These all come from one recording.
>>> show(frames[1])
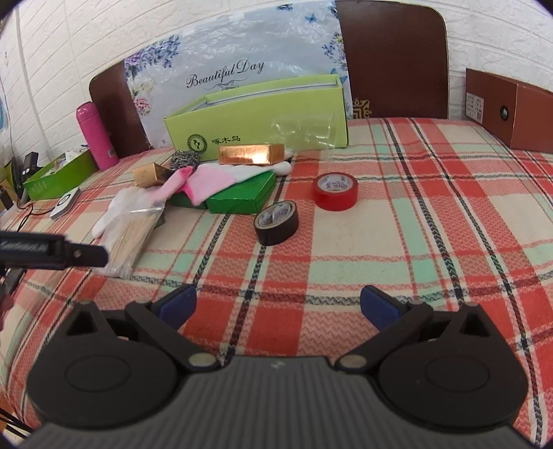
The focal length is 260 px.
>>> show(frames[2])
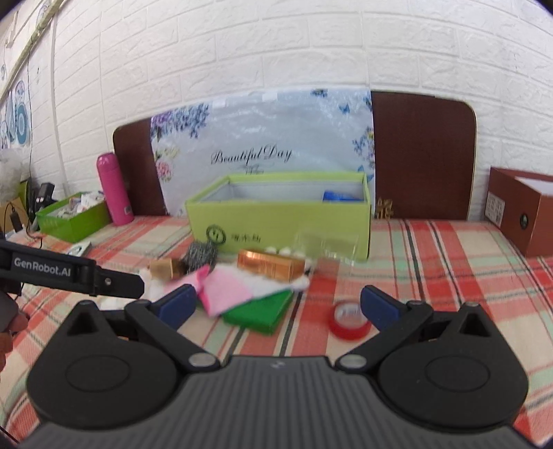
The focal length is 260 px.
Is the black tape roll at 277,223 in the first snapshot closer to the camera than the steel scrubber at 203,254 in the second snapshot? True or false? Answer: true
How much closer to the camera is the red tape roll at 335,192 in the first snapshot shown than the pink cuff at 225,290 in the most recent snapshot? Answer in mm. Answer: 40 millimeters
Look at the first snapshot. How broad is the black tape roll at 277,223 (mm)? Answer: roughly 41 millimeters
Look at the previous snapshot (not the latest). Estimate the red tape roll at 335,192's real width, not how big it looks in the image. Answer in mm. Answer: roughly 45 millimeters
